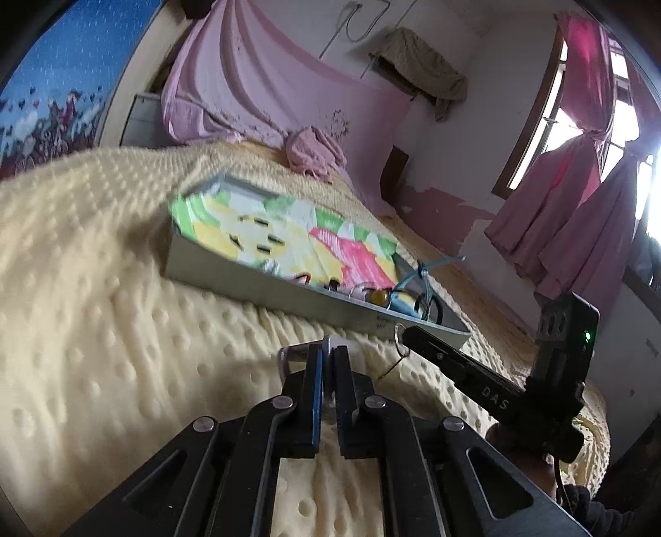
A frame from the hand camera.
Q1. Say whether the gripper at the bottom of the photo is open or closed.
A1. The gripper looks closed or nearly closed, with its jaws close together.

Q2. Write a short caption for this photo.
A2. Gripper facing a shallow box on a bed

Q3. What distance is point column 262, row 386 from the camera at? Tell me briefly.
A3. The scene depth at point column 262, row 386 is 13.4 cm.

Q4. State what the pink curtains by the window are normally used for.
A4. They are used to cover the window and block light or give privacy.

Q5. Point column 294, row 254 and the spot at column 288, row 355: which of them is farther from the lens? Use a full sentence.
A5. Out of point column 294, row 254 and the spot at column 288, row 355, the one further from the camera is point column 294, row 254.

